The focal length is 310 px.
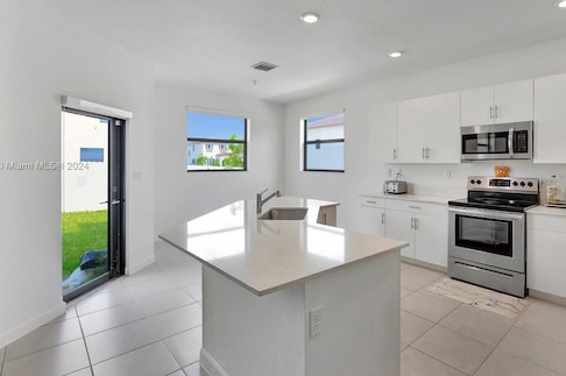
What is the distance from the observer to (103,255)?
3.89 metres

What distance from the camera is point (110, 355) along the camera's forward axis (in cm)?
245

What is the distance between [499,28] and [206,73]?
367 cm

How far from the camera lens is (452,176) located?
400 cm

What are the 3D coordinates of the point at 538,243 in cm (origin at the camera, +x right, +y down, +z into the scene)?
(252, 55, 290)

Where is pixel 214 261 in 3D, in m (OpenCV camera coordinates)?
(-0.32, 0.34, 1.57)

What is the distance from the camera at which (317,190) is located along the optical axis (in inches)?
243

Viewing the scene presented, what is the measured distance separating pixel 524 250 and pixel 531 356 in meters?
1.19

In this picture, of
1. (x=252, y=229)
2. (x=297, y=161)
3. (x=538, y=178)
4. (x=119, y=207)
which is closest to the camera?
(x=252, y=229)

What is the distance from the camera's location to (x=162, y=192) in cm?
546

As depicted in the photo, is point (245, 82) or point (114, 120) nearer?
point (114, 120)

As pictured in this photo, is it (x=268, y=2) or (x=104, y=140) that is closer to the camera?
(x=268, y=2)

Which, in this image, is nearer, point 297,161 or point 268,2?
point 268,2

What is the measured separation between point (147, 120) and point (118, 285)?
2027 millimetres

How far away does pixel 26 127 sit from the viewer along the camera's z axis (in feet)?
8.82

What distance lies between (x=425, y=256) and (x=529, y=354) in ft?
5.72

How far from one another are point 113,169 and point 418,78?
13.7 ft

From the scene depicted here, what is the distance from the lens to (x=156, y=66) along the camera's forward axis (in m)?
4.37

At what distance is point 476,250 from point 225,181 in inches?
171

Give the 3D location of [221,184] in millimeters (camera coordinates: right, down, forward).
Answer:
(-1128, -90, 6104)

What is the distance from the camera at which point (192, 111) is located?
5.62 m

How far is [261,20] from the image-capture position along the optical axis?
9.22 ft

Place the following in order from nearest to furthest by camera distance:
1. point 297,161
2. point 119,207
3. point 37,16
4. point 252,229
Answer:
point 252,229
point 37,16
point 119,207
point 297,161
